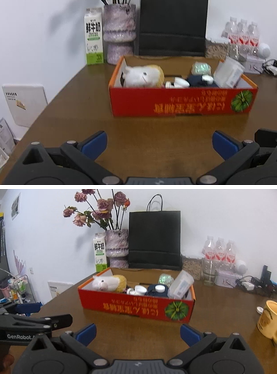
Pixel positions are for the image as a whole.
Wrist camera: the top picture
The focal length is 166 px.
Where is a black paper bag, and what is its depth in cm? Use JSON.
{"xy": [172, 22], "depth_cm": 58.1}
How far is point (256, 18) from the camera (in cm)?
67.2
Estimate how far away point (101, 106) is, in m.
0.375
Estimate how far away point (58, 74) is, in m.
0.763
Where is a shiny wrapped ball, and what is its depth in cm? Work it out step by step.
Pixel: (200, 69)
Edge pixels: (191, 68), (211, 69)
Apparent span = sqrt((211 - 191)^2 + (69 - 68)^2) = 20 px
Physical span ≈ 6.1 cm
Depth = focal length * physical span / apparent span = 166 * 6.1 / 20 = 50.6 cm
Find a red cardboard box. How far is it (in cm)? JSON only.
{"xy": [181, 101], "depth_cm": 33.0}
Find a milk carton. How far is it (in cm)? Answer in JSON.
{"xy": [93, 40], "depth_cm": 60.6}
